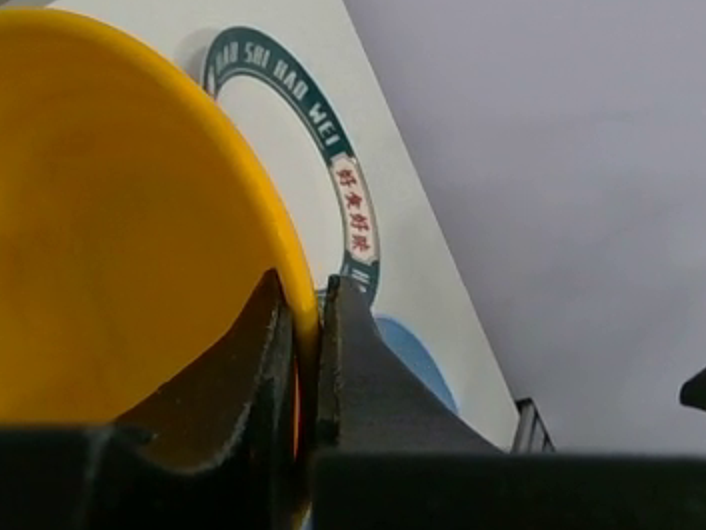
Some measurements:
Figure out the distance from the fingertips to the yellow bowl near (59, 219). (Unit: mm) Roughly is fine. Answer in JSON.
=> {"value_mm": 79}
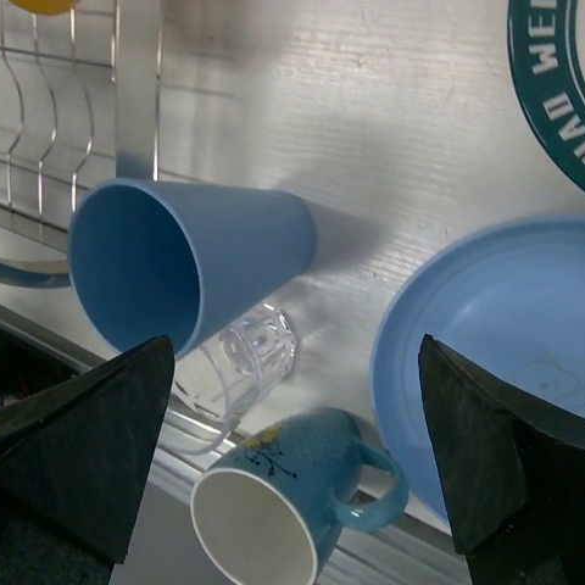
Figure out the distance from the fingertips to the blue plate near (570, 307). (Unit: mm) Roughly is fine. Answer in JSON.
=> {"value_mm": 170}
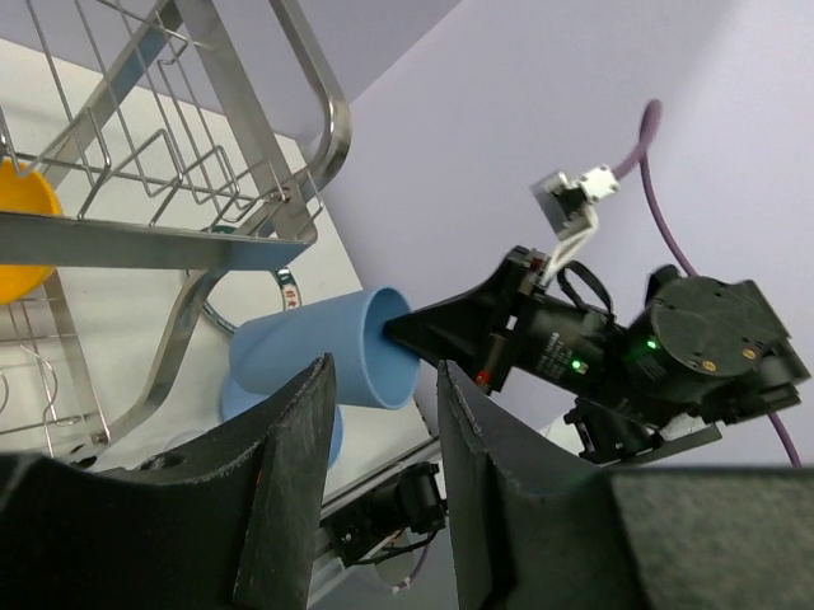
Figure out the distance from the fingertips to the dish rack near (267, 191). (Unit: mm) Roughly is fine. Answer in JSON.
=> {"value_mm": 209}
